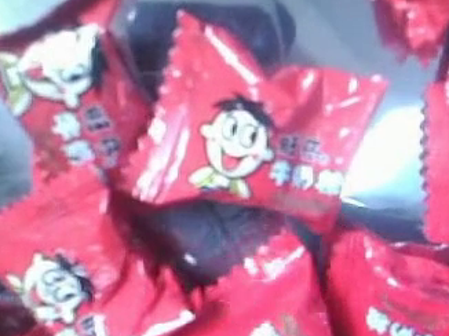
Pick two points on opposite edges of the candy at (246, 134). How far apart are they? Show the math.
True size ≈ 3.3 cm
Edges: (156, 104), (347, 168)
Size in the image = √((347 − 156)² + (168 − 104)²) = 201 px
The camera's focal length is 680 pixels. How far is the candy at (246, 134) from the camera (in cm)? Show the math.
Depth = focal length × true size / size in the image = 680 × 3.3 / 201 = 11.2 cm
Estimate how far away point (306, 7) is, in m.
0.118
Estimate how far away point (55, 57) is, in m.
0.100
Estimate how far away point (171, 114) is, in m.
0.108
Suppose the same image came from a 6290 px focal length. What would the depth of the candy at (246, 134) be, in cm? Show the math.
Depth = focal length × true size / size in the image = 6290 × 3.3 / 201 = 103.3 cm
